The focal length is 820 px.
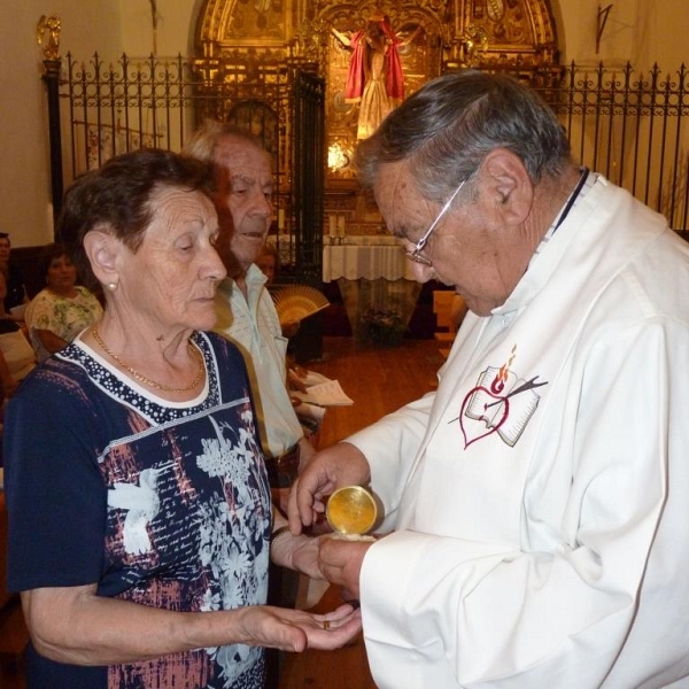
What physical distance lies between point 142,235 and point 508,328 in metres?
0.79

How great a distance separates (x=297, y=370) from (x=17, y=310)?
2.70 m

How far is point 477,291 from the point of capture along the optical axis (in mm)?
1608

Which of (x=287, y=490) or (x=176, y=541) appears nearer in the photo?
(x=176, y=541)

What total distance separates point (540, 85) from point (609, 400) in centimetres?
1121

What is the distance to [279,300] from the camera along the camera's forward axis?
18.7 ft

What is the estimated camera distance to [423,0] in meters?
11.8

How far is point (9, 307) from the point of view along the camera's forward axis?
7004 millimetres

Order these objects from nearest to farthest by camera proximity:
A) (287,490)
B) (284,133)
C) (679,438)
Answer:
(679,438)
(287,490)
(284,133)

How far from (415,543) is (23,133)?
819 centimetres

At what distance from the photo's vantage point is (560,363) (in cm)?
142

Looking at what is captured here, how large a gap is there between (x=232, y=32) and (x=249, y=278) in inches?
395

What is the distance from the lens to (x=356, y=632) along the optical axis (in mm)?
1584

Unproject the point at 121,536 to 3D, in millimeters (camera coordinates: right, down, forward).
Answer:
(-436, 375, 1595)

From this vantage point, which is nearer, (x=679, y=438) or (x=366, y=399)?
(x=679, y=438)

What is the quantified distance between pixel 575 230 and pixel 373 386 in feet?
22.0

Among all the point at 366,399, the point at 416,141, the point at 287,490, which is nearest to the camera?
the point at 416,141

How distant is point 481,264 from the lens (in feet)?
5.16

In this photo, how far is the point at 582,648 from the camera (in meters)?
1.23

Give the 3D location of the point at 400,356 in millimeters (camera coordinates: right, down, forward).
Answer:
(669, 145, 9828)

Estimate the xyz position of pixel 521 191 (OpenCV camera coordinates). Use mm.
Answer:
(320, -276, 1475)

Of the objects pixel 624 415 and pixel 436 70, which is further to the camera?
pixel 436 70

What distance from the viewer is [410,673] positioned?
1478mm
